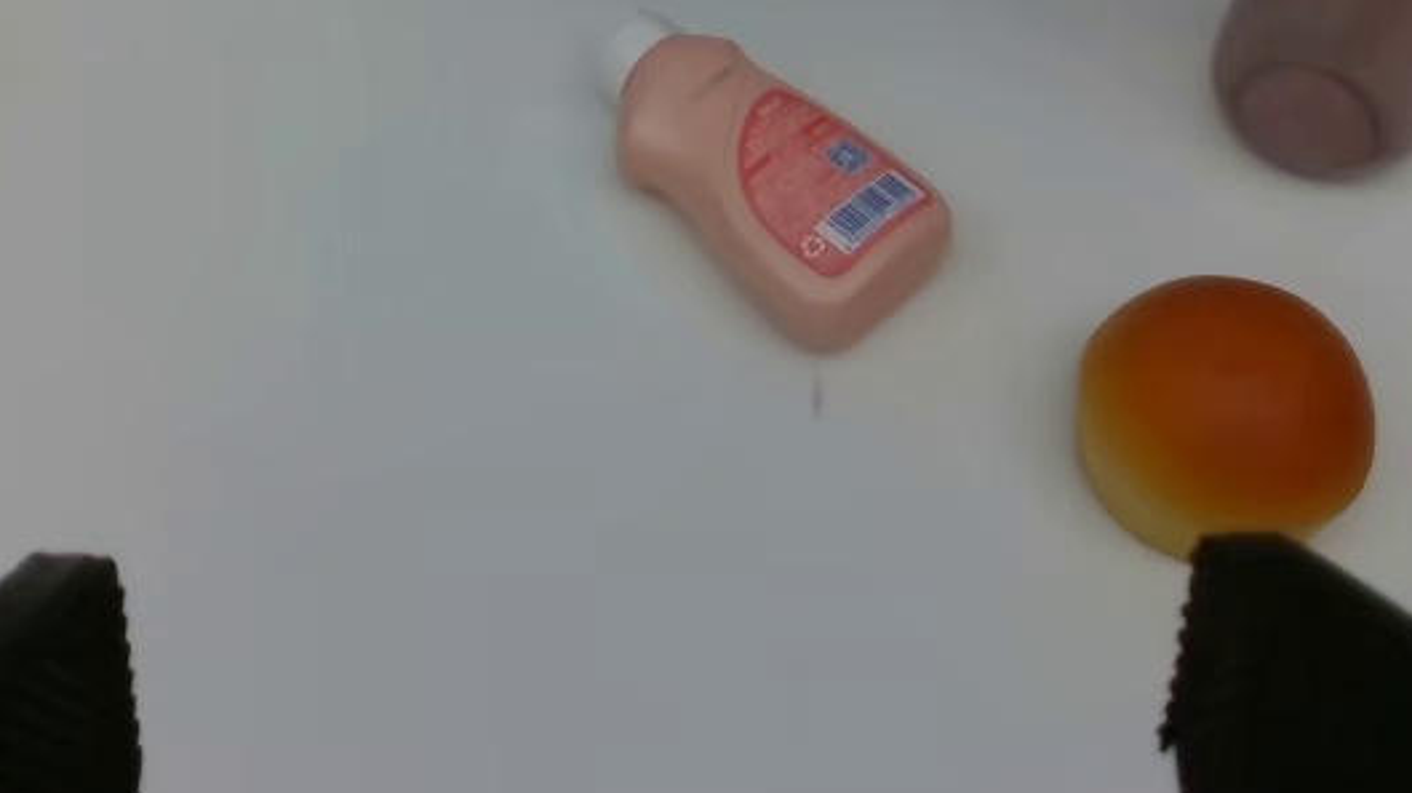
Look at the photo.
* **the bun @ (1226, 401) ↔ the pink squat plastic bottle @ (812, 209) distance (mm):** 106
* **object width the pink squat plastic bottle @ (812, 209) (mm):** 47
